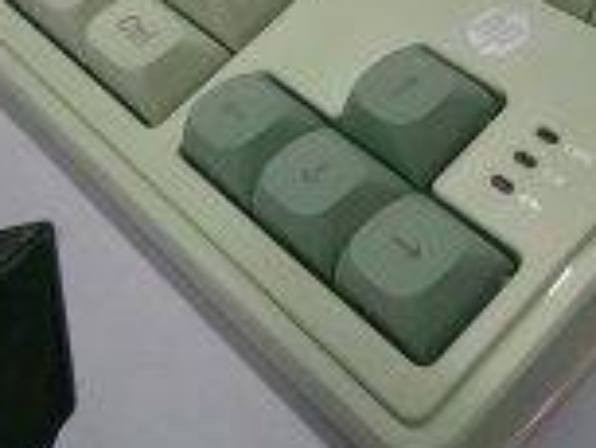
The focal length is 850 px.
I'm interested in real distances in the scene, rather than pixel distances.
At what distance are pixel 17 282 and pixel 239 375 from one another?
0.062 metres

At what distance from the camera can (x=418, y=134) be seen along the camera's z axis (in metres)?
0.120

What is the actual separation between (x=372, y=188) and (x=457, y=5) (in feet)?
0.127

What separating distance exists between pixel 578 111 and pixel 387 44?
3.4cm

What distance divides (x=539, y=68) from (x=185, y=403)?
77 millimetres

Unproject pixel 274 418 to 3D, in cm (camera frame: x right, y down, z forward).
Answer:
(-0.3, 3.0, 13.4)

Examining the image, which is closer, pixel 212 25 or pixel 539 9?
pixel 539 9

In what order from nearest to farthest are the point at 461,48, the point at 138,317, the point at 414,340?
1. the point at 414,340
2. the point at 461,48
3. the point at 138,317

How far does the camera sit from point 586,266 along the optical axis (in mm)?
108

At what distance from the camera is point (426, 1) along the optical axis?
138mm

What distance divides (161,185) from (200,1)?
0.035 m

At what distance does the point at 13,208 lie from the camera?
0.174 metres

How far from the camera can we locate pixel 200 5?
14.9cm

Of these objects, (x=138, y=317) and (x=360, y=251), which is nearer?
(x=360, y=251)

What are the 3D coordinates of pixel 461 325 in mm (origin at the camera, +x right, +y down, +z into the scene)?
(21, 13, 109)

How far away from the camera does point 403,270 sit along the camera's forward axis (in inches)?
4.28

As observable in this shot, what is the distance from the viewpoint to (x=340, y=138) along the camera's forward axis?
0.124m

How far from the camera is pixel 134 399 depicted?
14.4cm

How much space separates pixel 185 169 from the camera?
0.449 feet

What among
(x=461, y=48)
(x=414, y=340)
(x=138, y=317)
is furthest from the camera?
(x=138, y=317)

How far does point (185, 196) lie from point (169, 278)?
0.025 m

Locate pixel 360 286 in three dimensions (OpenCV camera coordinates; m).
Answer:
(0.009, 0.008, 0.112)
